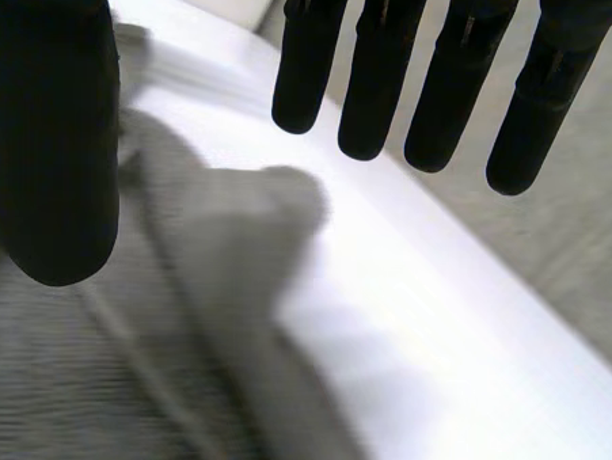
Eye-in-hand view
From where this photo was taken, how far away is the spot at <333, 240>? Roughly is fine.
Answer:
Depth: 41 centimeters.
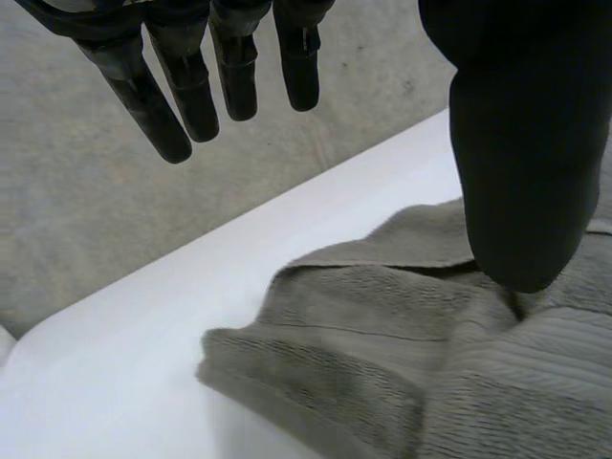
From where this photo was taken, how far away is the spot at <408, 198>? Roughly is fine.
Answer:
Depth: 50 centimeters.
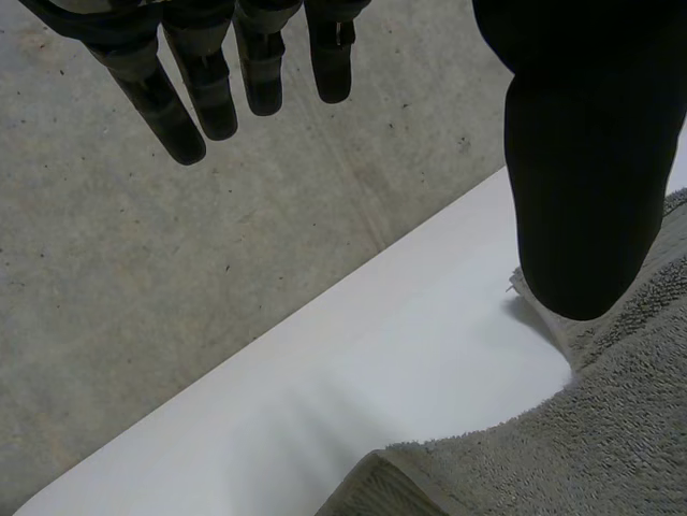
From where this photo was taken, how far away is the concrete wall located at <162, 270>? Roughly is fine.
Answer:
Depth: 51 centimeters.
